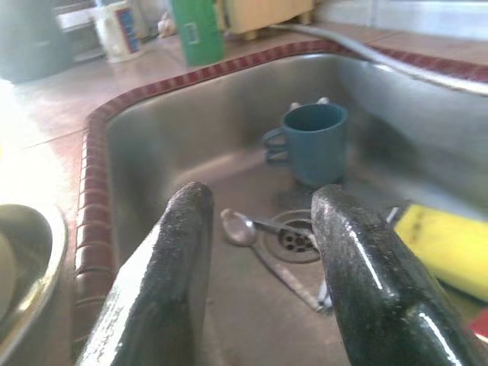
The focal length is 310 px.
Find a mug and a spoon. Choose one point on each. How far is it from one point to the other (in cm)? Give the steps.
Mug: at (314, 154), depth ~ 38.6 cm
Spoon: at (241, 228), depth ~ 38.9 cm
Gap across the image ~ 13.1 cm
Depth gap = 38.9 - 38.6 = 0.3 cm
Straight-line distance = sqrt(gap across the image**2 + depth gap**2) = sqrt(13.1**2 + 0.3**2) = 13.1 cm
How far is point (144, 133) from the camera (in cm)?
41.0
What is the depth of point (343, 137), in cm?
38.6
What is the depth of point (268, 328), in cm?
28.1
